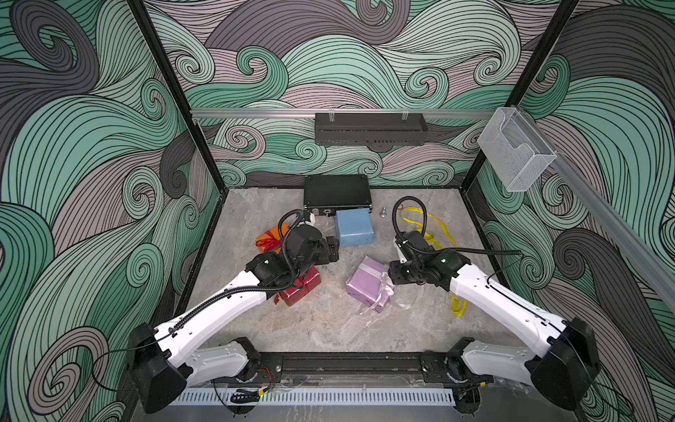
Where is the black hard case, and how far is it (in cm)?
(324, 194), 116.2 cm
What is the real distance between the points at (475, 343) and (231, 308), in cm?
60.2
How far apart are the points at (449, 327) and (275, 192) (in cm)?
89.6
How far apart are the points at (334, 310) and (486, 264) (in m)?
0.608
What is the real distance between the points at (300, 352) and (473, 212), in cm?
97.0
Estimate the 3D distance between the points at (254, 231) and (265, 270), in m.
0.593
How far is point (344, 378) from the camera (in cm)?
73.4
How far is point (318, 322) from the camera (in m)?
0.843
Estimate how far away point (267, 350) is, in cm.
78.7
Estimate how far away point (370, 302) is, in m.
0.822
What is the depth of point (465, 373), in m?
0.646
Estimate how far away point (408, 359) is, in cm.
77.7
